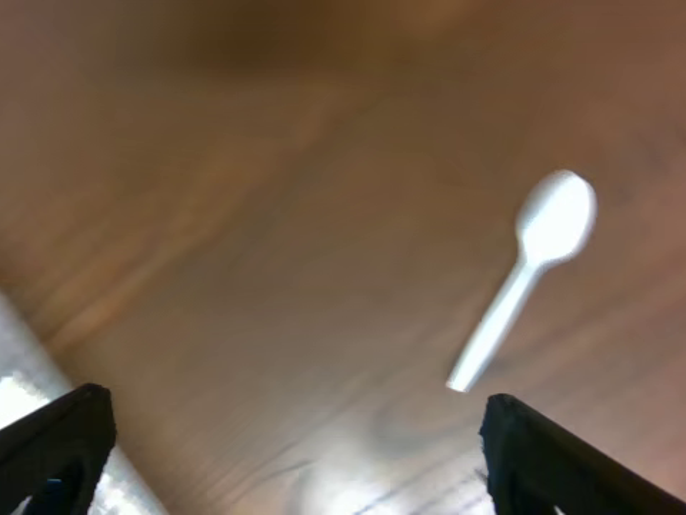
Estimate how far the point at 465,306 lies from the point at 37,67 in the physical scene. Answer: 14.7 inches
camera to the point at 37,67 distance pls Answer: 13.3 inches
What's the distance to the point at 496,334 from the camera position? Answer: 13.2 inches
